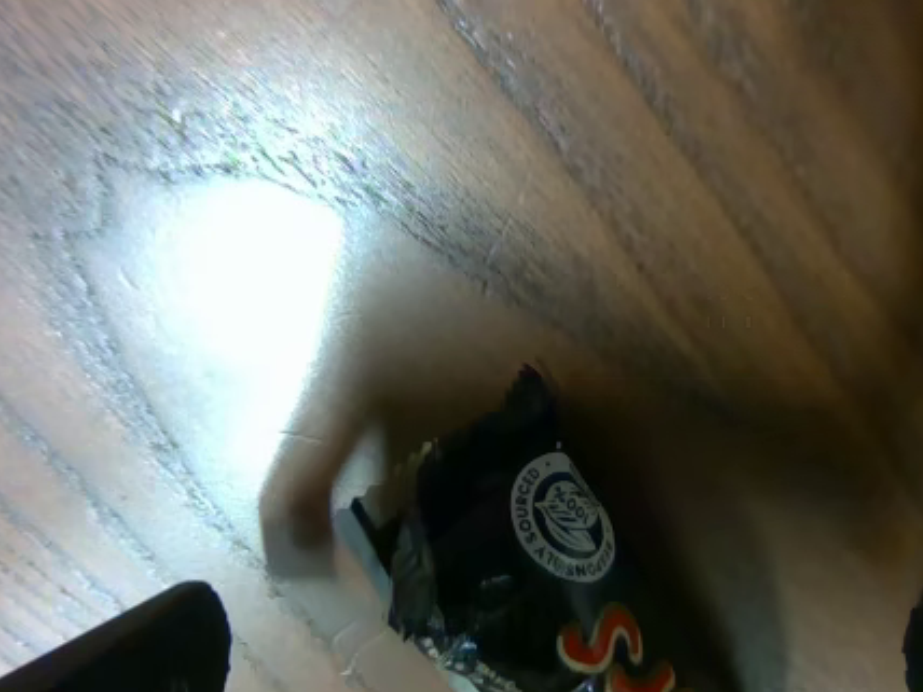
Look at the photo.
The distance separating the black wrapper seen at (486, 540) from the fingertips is 2.6 cm.
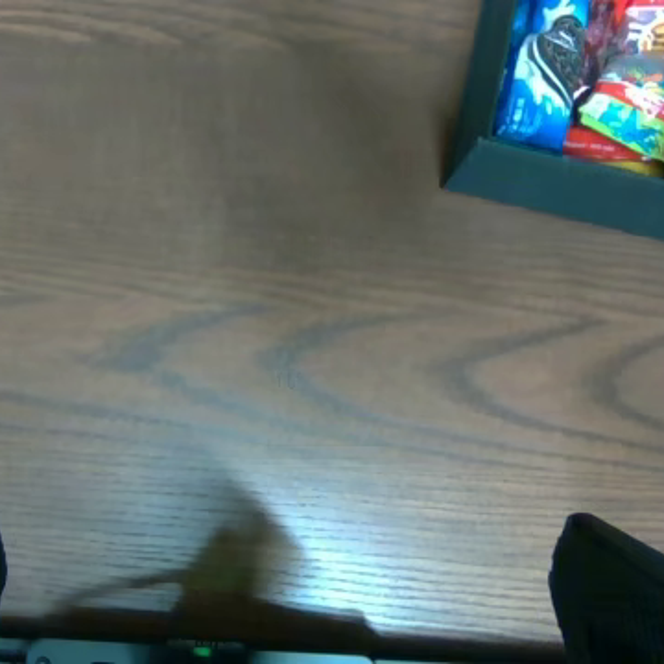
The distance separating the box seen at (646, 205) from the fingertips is 35.5 cm.
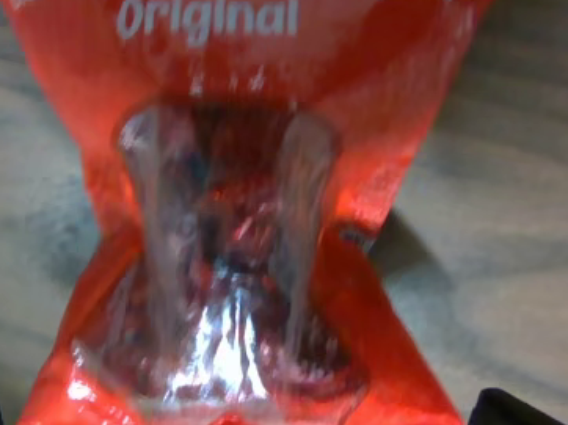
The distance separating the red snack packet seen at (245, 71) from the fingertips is 6.2 cm.
